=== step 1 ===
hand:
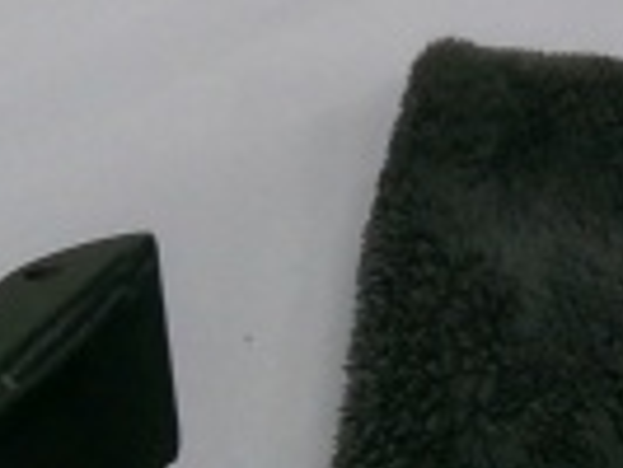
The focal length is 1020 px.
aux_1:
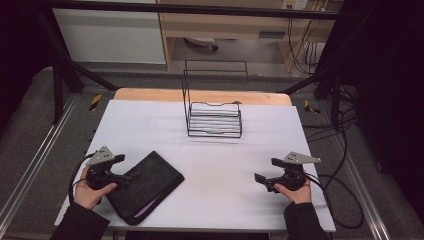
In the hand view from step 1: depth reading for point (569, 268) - 169 mm
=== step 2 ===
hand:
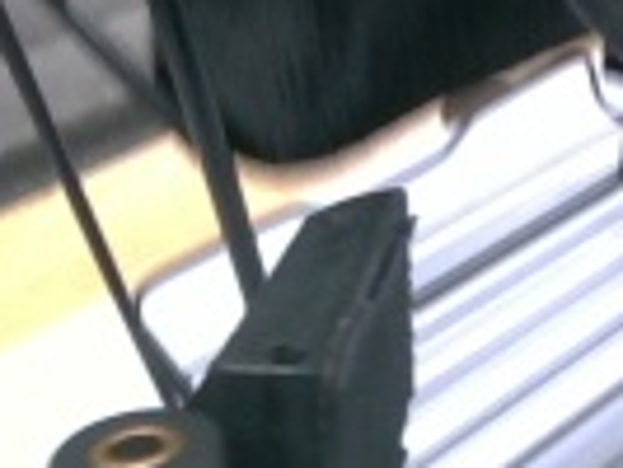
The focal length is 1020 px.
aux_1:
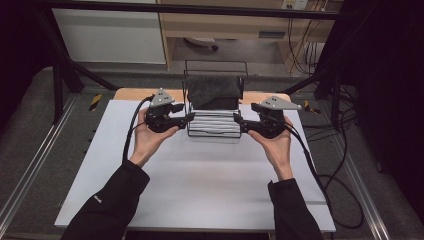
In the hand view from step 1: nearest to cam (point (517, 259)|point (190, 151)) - Point (517, 259)
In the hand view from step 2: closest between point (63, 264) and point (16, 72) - Point (16, 72)
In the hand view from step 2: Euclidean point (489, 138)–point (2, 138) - 1181 mm
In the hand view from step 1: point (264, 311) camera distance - 181 mm
